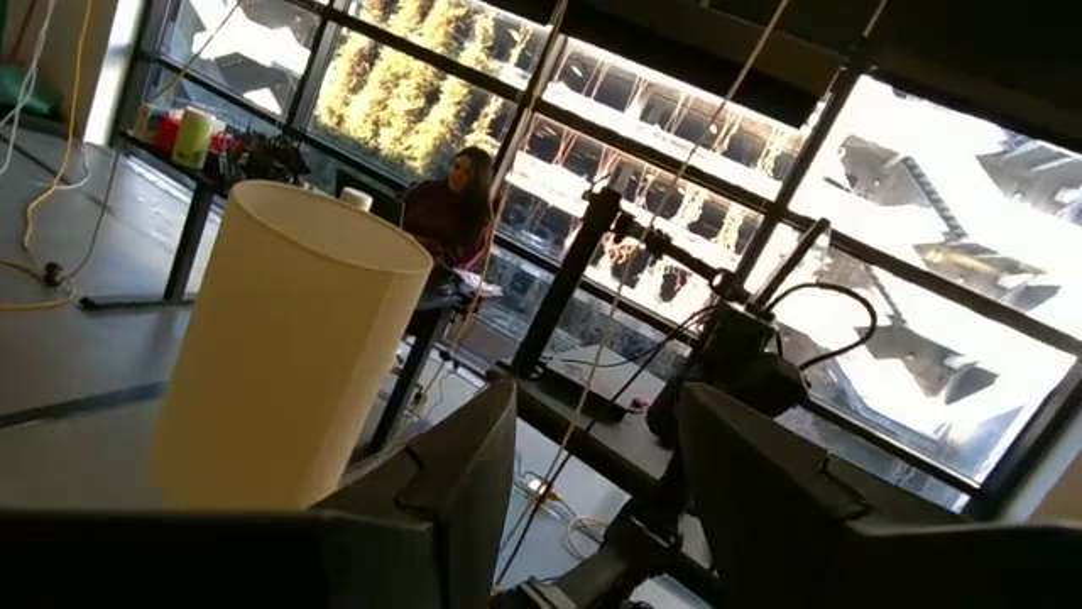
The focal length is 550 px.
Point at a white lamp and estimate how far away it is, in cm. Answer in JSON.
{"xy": [316, 271], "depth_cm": 37.1}
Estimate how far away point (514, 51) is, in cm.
331.8
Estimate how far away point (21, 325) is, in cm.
205.3
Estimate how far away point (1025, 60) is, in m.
2.427
